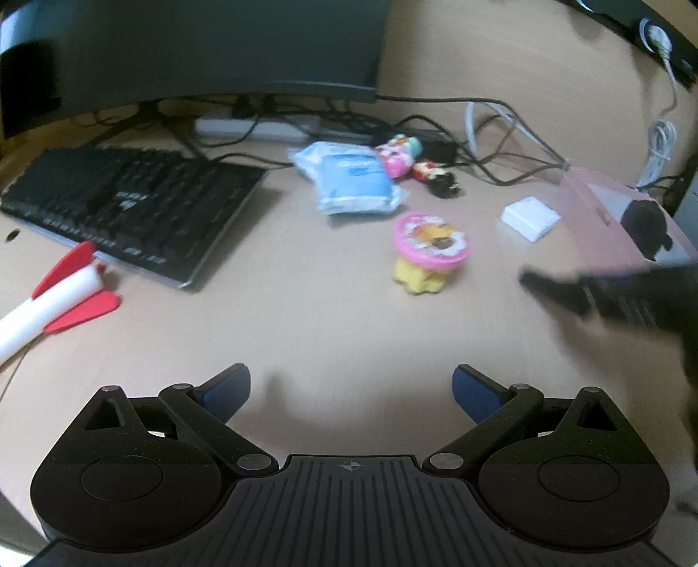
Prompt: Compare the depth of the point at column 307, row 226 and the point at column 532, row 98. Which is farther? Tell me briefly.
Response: Looks like the point at column 532, row 98.

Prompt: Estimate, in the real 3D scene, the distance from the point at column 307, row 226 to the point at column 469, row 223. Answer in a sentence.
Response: I get 0.167 m.

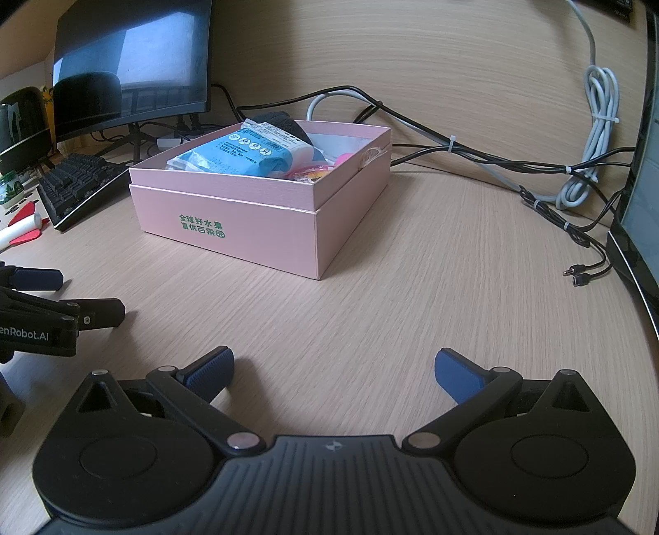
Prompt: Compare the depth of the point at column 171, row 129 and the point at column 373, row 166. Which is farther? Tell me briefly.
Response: Looks like the point at column 171, row 129.

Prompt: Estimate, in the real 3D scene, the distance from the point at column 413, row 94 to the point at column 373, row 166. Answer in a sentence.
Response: I get 0.194 m.

